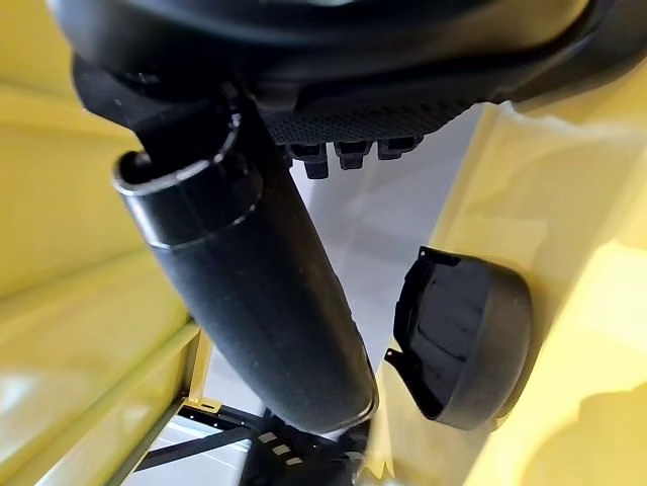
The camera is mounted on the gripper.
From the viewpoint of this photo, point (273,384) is 7.2 cm away.
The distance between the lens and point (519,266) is 13.8 cm.
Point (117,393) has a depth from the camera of 20.5 cm.
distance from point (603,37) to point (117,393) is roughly 30.2 cm
